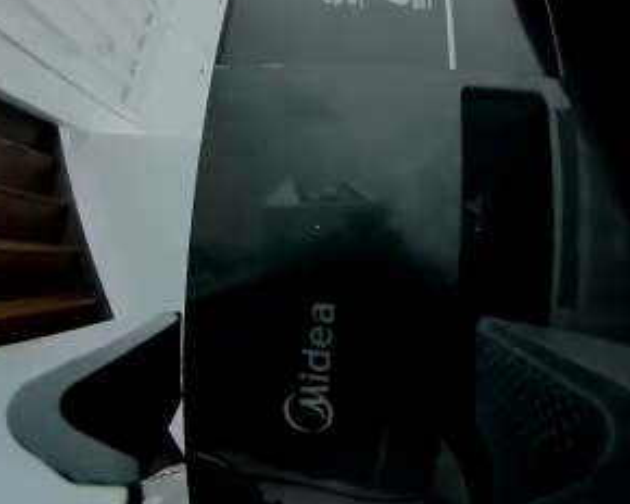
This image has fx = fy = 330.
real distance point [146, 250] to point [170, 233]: 15cm
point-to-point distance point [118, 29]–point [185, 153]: 144cm
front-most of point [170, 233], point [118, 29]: point [170, 233]
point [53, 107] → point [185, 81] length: 196cm
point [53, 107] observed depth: 138cm
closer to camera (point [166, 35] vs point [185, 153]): point [185, 153]
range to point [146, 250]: 159cm
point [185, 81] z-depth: 304cm
